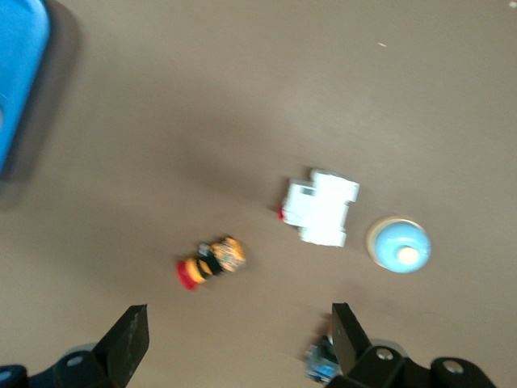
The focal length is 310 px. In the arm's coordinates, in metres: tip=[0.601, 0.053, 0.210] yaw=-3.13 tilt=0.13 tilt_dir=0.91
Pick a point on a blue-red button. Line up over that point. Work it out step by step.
Blue-red button: at (323, 363)
Going straight down, the gripper lands at: (263, 206)
Error right in the picture ≈ 0.072 m
Error up in the picture ≈ -0.188 m
Picture right, in the arm's axes = (cos(yaw), sin(yaw)) = (cos(-3.13), sin(-3.13)) = (-1.000, -0.012)
Picture up, in the arm's axes = (-sin(yaw), cos(yaw)) = (0.012, -1.000)
Move = error right · picture right + error up · picture up = 0.072 · (-1.000, -0.012) + (-0.188) · (0.012, -1.000) = (-0.074, 0.187) m
Target = tip + move = (0.601, 0.053) + (-0.074, 0.187) = (0.527, 0.240) m
Length of the move = √((-0.074)² + 0.187²) = 0.201 m
Lined up before moving (within 0.02 m)? 0.201 ≥ 0.02, so no
